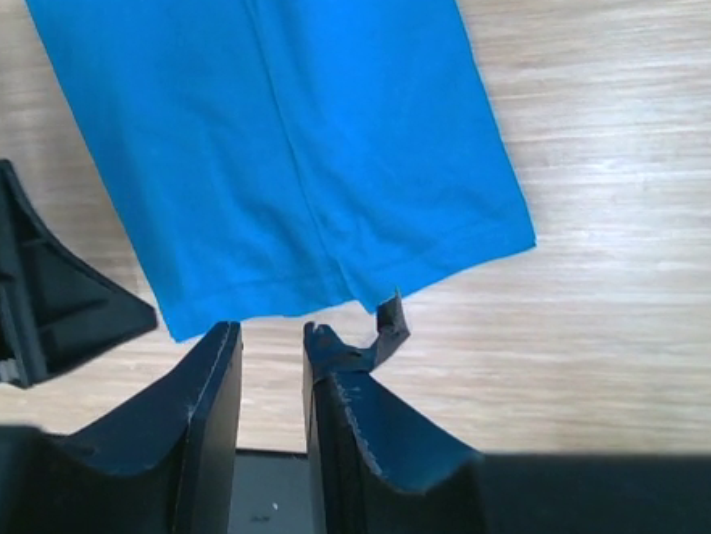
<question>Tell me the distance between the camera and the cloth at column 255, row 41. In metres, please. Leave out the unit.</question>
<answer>0.325</answer>
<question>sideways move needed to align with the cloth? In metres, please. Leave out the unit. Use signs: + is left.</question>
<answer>0.012</answer>
